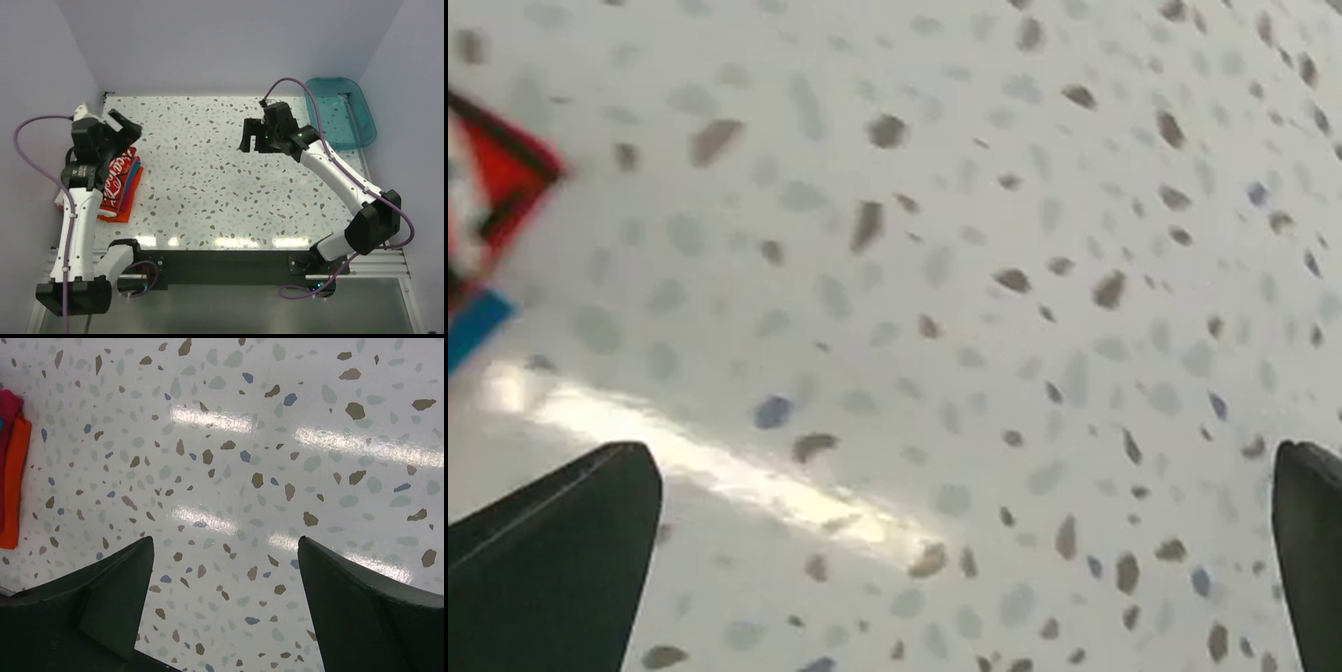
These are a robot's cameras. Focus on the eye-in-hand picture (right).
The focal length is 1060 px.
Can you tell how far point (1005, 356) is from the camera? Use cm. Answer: Looks like 48.9 cm.
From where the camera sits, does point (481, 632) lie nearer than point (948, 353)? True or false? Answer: true
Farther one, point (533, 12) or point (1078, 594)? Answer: Looks like point (1078, 594).
